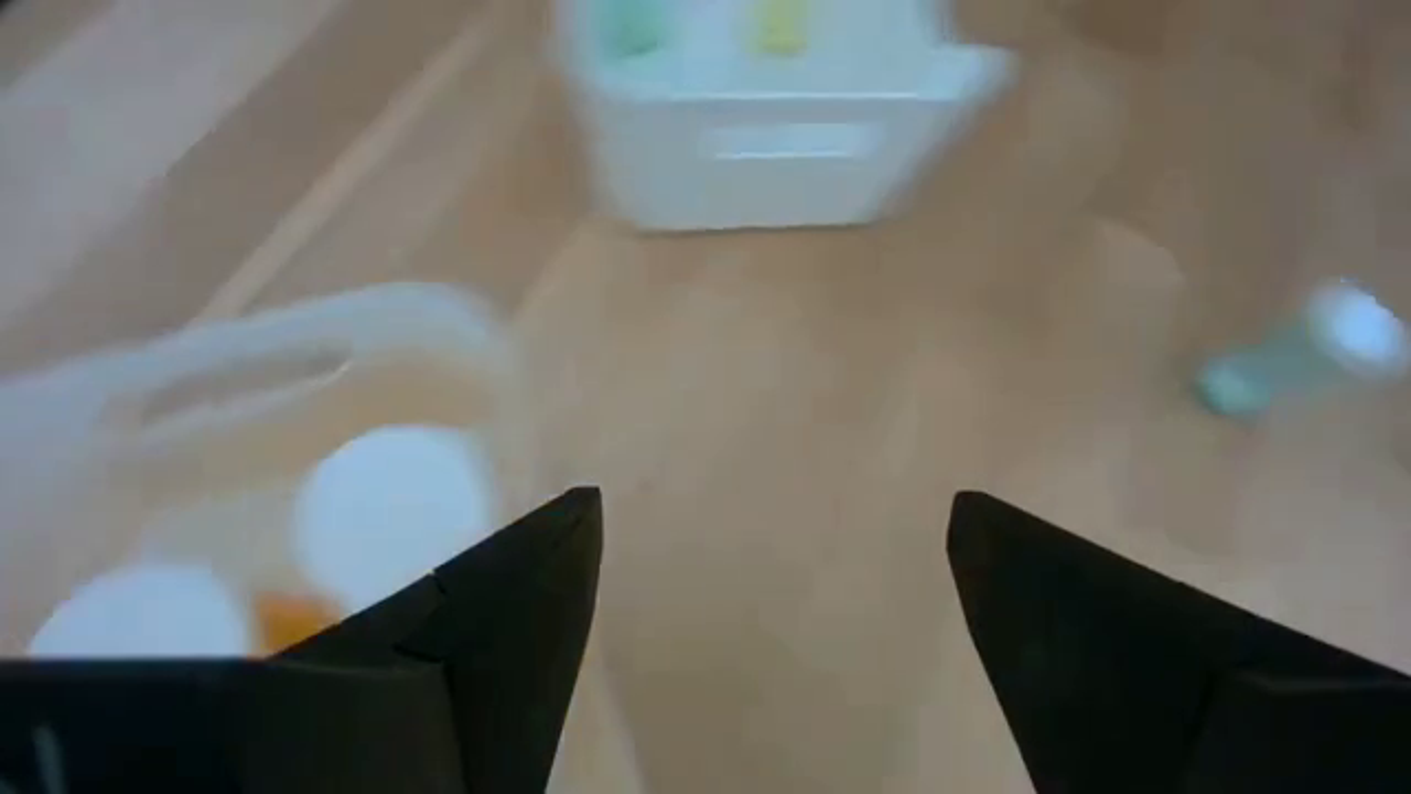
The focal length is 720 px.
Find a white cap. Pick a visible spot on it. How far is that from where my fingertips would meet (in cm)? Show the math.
Where the fingertips would meet: at (778, 529), depth ≈ 11.0 cm
White cap: at (155, 609), depth ≈ 15.0 cm
Forward = object depth - fingertip depth = 15.0 - 11.0 = 4.0 cm
Right of the fingertips ≈ -12.9 cm
Down from the fingertips ≈ 2.5 cm
Straight-line distance = sqrt(forward^2 + right^2 + down^2) = sqrt(4.0^2 + (-12.9)^2 + 2.5^2) = 13.7 cm
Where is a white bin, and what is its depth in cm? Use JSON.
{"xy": [746, 135], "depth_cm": 23.2}
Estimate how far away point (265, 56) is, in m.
0.28
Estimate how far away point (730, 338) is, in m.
0.27
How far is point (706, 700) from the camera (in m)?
0.23
